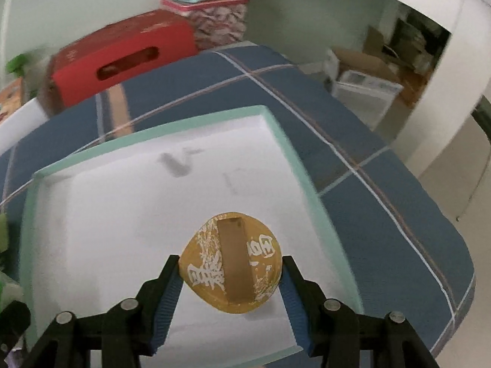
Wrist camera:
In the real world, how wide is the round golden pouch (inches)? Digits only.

1.9

